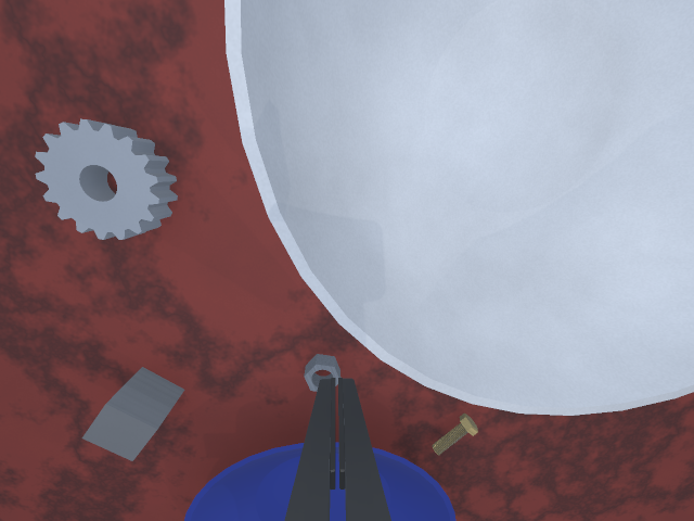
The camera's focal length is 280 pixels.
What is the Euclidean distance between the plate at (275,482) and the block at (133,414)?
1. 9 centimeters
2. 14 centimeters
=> 1
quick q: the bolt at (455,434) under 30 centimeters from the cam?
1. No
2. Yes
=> 2
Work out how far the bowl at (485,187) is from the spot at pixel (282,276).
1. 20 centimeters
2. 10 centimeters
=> 2
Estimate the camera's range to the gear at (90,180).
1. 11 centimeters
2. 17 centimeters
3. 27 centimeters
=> 1
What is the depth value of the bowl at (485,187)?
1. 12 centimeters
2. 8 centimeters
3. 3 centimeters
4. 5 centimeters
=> 1
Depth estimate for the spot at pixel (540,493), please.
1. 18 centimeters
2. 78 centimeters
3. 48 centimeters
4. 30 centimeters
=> 1
